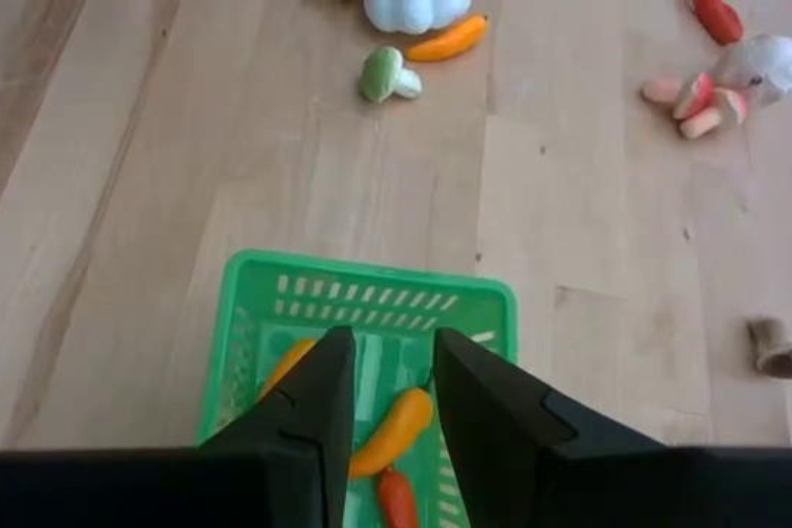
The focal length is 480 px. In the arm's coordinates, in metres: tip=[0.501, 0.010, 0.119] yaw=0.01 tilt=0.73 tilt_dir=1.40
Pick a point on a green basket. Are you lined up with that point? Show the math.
Green basket: pixel (292, 295)
Where the gripper would land if lowered vertically: (330, 397)
Offset right in the image ≈ -0.021 m
Offset up in the image ≈ 0.038 m
Image right, in the arm's axes = (cos(yaw), sin(yaw)) = (cos(0.01), sin(0.01)) = (1.000, 0.010)
Image up, in the arm's axes = (-sin(yaw), cos(yaw)) = (-0.010, 1.000)
Move = offset right × image right + offset up × image up = -0.021 × (1.000, 0.010) + 0.038 × (-0.010, 1.000) = (-0.021, 0.038) m
New position = tip + move = (0.501, 0.010) + (-0.021, 0.038) = (0.480, 0.048) m
Distance to move = √((-0.021)² + 0.038²) = 0.043 m
Lined up (within 0.02 m)? 0.043 ≥ 0.02, so no
